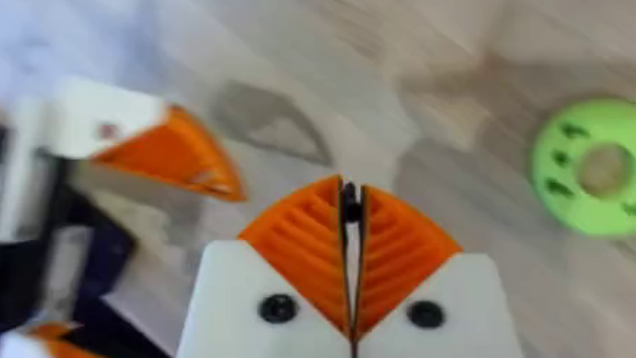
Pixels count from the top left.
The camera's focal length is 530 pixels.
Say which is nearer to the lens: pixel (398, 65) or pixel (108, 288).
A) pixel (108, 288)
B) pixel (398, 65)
B
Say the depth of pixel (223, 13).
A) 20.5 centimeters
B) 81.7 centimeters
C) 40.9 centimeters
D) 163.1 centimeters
C
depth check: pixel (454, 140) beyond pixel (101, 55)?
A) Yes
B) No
B
